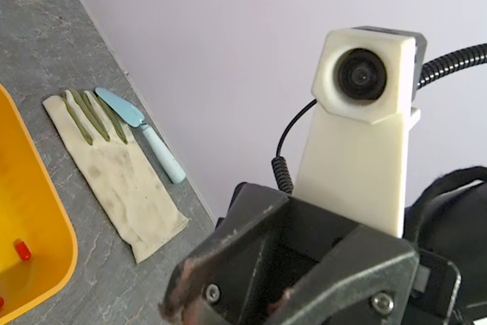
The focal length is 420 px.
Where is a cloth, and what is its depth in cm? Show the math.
Position in the image: (146, 218)
Edges: (68, 92), (163, 243)
Span in pixels = sqrt((163 - 68)^2 + (243 - 92)^2) = 178 px
Real span: about 24.9 cm
Distance = focal length * real span / span in pixels = 420 * 24.9 / 178 = 58.8 cm
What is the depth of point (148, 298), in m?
0.56
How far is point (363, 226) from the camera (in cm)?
14.9
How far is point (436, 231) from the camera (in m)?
0.20
